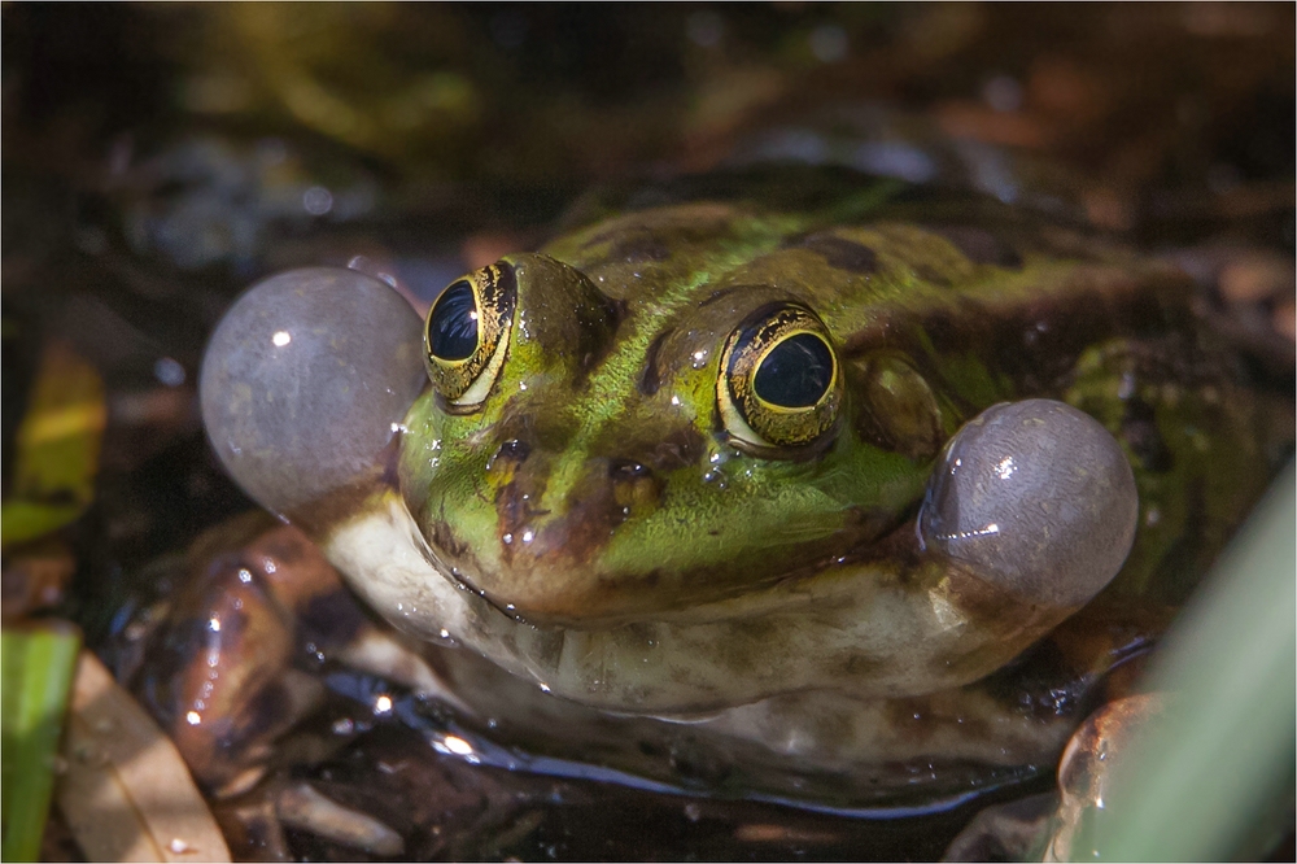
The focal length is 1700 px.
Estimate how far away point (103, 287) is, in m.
0.123
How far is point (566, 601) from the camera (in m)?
0.074
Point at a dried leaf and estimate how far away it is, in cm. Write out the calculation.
Position in the image: (130, 781)
Edges: (78, 664), (174, 859)
Size in pixels = √((174 − 78)² + (859 − 664)²) = 217 px
Actual size ≈ 1.2 cm
Distance = focal length × actual size ÷ size in pixels = 1700 × 1.2 ÷ 217 = 9.4 cm
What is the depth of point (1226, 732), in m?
0.055
